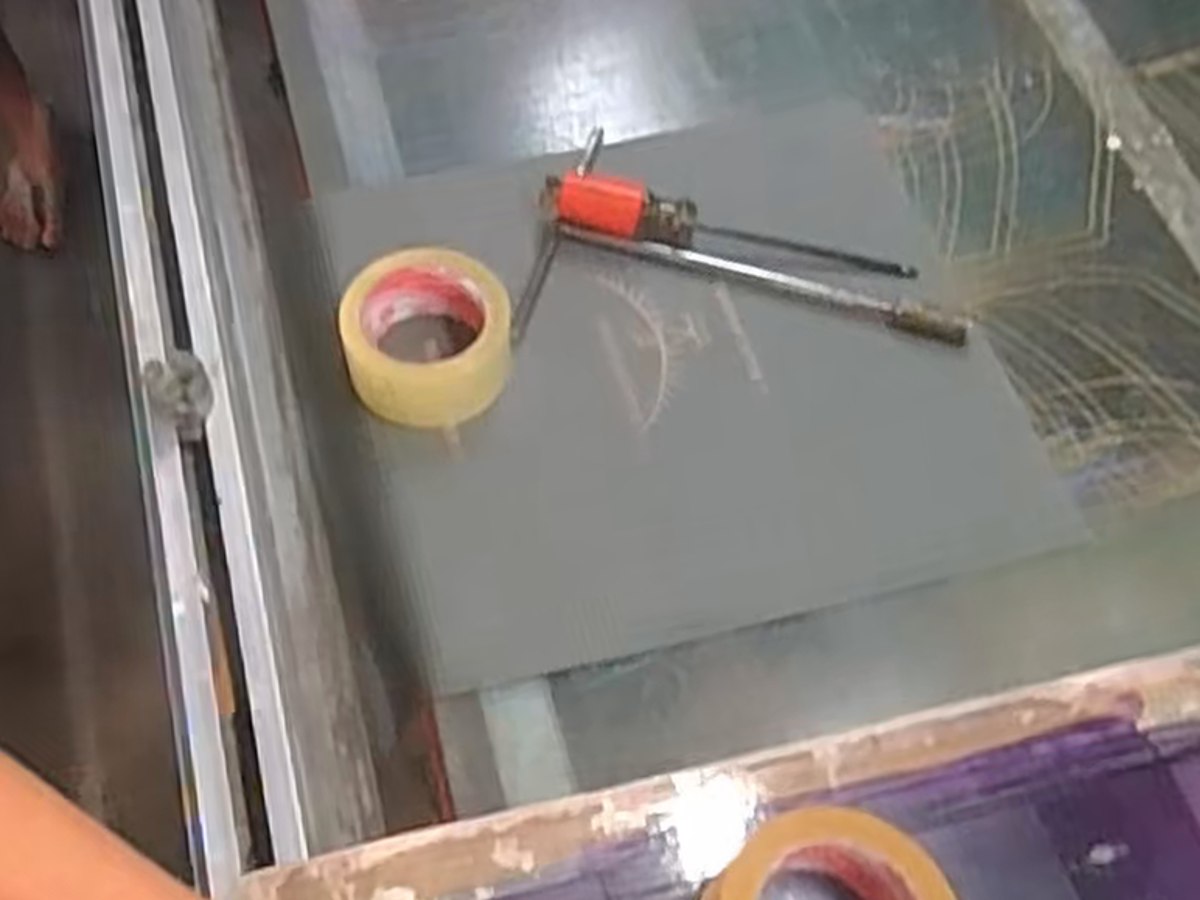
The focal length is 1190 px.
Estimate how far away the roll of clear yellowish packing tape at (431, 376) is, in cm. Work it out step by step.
Endpoints: (427, 246), (427, 431)
Real size ~ 11.8 cm
Size in pixels = 431 - 246 = 185 px
Distance from the camera = focal length * real size / size in pixels = 1190 * 11.8 / 185 = 75.9 cm
